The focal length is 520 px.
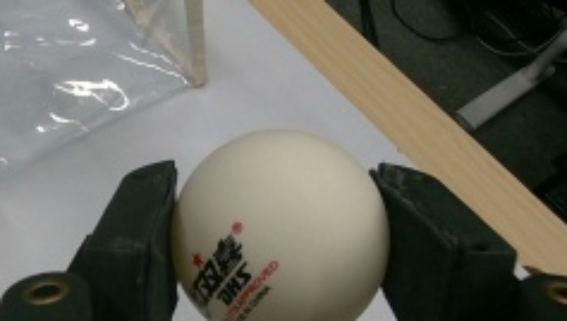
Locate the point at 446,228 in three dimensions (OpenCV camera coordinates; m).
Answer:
(0.023, 0.010, 0.075)

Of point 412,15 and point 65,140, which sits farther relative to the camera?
point 412,15

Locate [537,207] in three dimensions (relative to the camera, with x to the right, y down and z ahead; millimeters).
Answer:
(209, 39, 450)

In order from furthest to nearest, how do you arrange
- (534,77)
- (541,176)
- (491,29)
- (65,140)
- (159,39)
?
(491,29), (534,77), (541,176), (159,39), (65,140)

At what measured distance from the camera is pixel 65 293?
0.212 feet

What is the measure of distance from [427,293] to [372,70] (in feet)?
1.384

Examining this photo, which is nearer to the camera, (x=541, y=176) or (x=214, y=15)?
(x=214, y=15)

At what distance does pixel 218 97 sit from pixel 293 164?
0.309 meters

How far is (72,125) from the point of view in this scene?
32.9 cm

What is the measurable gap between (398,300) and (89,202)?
255 mm

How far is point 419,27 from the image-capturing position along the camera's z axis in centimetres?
164.4

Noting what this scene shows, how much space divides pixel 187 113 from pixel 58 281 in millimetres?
304

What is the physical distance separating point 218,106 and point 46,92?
119 mm

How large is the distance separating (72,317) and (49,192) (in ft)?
0.865

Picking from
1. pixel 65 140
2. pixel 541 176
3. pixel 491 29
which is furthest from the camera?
pixel 491 29

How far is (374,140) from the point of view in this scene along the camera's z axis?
407mm

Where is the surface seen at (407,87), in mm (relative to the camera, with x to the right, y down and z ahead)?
(111, -66, 486)

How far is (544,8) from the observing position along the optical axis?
1.780 m

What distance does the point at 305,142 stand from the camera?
3.42 inches

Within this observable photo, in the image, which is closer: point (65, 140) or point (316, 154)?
point (316, 154)

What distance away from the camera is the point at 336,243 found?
0.077 m

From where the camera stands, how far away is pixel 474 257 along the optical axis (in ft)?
0.232

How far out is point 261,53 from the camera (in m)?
0.423
